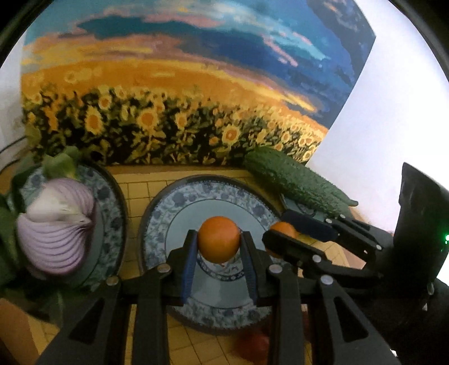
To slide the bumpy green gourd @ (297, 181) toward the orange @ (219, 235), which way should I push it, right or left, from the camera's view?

left

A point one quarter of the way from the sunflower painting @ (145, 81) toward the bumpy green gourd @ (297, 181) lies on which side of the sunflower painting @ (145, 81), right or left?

right

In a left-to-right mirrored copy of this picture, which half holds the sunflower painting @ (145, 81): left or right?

right

